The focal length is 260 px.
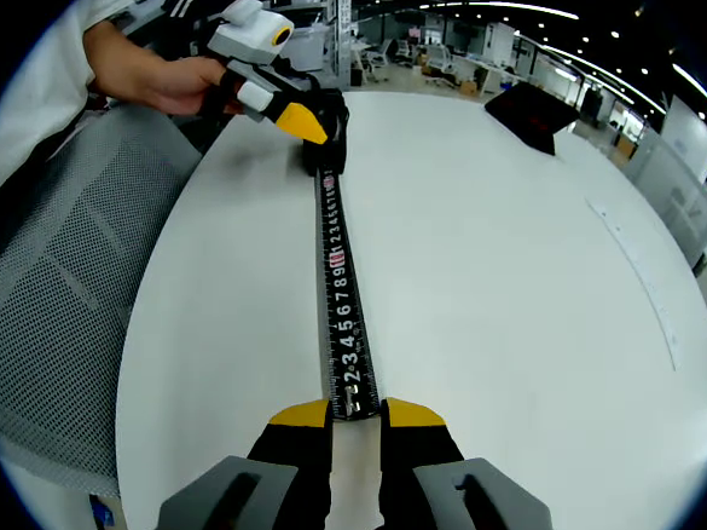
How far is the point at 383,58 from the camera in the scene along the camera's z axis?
377.7cm

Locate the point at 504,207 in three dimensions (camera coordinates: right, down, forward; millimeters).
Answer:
(158, -61, 230)

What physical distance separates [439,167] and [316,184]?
142 millimetres

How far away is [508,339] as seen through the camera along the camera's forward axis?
14.7cm

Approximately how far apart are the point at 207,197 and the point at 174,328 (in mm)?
153

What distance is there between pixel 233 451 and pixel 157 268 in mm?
169

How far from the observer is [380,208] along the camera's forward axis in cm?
22.2

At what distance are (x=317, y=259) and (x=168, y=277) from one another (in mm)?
132

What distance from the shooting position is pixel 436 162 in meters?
0.275

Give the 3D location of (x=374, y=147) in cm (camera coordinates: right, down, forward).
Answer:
(2.5, -14.7, 29.5)

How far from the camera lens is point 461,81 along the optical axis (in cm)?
321.0

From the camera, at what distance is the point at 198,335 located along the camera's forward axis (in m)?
0.148

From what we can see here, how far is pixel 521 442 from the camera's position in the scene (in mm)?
104

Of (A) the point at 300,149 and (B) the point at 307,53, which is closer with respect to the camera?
(A) the point at 300,149

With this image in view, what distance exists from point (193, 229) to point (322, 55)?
47.60 inches

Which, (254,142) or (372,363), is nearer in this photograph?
(372,363)

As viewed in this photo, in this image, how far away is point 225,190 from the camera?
24.6cm

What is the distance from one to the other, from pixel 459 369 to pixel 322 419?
0.094 metres

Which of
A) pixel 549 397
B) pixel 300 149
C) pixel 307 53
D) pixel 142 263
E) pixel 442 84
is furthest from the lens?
pixel 442 84

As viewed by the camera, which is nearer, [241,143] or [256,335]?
[256,335]

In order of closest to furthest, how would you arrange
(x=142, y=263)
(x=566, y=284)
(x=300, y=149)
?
(x=566, y=284) < (x=142, y=263) < (x=300, y=149)

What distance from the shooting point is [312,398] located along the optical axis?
128 millimetres

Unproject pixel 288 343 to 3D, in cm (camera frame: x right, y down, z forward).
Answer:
(-4.0, 4.8, 14.8)
